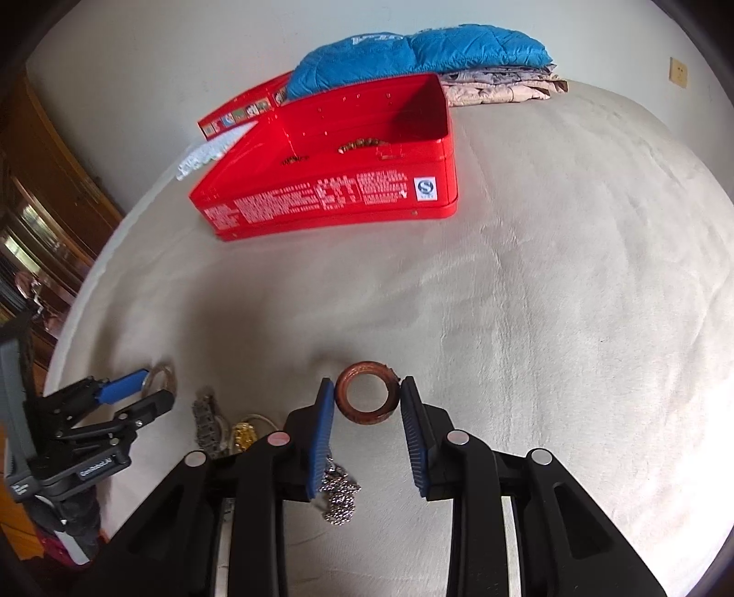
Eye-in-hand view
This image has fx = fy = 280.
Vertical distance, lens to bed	14.9 centimetres
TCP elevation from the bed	2.4 centimetres
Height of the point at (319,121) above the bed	2.1 centimetres
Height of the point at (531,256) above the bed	0.0 centimetres
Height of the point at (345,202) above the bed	2.4 centimetres
